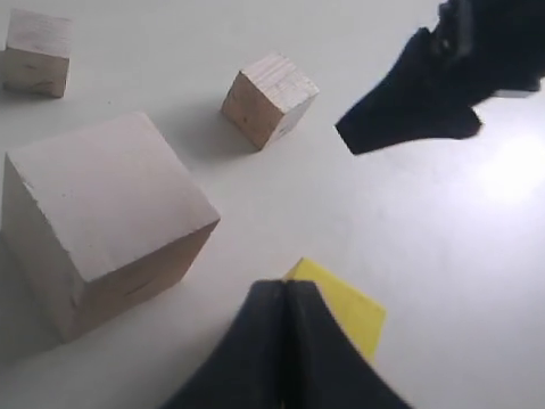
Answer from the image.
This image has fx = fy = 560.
Compare the true physical dimensions of the half-hidden pale cube at (x=107, y=218) and the small pale cube at (x=271, y=92). Which is smaller?
a) the small pale cube b) the half-hidden pale cube
Answer: a
Which side of the image would the small pale cube at (x=271, y=92) move toward on its way to the half-hidden pale cube at (x=107, y=218), the left or the right?
a) right b) left
Answer: b
Up or down in the image: which way must the small pale cube at (x=271, y=92) move to reach the half-hidden pale cube at (x=107, y=218)?
a) down b) up
Answer: a
Would you say the small pale cube at (x=271, y=92) is farther from the viewer than the half-hidden pale cube at (x=107, y=218), or closer to the viewer?
a) farther b) closer
Answer: a
